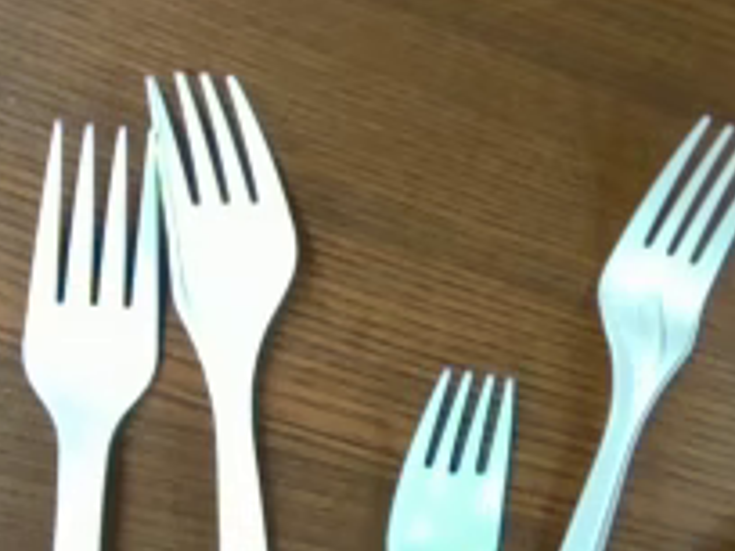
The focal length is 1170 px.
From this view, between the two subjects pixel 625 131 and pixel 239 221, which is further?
pixel 625 131

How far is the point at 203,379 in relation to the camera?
25.1 cm

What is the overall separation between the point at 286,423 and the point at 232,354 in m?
0.020

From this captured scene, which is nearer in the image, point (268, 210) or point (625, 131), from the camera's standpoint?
point (268, 210)

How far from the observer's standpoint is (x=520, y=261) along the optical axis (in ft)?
0.878

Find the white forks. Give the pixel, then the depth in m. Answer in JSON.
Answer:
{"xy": [88, 502], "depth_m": 0.242}

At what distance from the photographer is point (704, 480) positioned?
0.274 meters

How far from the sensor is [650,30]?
27.8cm

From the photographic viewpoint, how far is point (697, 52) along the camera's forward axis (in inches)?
11.04

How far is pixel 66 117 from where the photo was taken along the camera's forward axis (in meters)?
0.249

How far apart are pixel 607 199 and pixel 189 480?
0.377ft

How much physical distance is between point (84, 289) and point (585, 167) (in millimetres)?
116

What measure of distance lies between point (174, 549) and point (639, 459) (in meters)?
0.108

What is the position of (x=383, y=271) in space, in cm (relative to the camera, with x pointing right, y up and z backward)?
(0.4, 0.1, -26.1)

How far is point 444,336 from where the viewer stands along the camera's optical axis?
263 millimetres

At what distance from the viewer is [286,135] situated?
10.17 inches

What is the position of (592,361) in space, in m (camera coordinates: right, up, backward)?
(0.052, -0.020, -0.270)
